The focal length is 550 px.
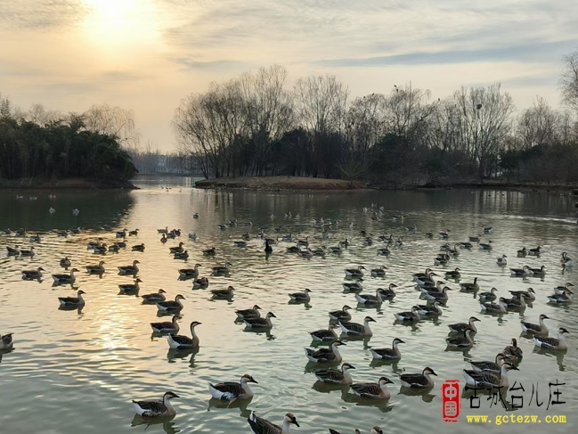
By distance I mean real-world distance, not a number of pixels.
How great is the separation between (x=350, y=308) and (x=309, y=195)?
61.2 m

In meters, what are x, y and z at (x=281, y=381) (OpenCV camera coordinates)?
(-0.16, 3.67, 12.15)

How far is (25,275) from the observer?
21.5 m

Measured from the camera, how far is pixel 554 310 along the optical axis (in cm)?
1832

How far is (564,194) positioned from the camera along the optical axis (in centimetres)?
7884

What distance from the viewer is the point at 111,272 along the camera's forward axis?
23572 millimetres

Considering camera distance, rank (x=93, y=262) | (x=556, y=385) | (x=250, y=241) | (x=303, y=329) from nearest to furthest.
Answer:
(x=556, y=385), (x=303, y=329), (x=93, y=262), (x=250, y=241)

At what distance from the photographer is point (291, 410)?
1084cm

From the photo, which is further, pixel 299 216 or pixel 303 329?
pixel 299 216

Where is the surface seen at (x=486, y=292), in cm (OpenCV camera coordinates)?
(697, 267, 1924)

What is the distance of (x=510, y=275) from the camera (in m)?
23.8

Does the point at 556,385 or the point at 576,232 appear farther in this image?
the point at 576,232

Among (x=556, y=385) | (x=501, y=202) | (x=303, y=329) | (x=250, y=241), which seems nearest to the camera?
(x=556, y=385)

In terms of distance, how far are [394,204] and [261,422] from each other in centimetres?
5627

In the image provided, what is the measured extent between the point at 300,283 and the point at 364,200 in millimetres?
48604

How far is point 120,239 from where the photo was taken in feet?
108

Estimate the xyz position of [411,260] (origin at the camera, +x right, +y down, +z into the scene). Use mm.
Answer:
(6134, 2195, 27442)

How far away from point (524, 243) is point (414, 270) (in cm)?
1198

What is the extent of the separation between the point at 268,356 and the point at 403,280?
10574mm

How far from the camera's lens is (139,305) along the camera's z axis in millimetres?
18215

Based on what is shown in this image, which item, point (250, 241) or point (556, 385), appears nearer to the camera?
point (556, 385)

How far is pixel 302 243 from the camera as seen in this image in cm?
3109

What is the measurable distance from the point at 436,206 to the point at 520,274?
129ft
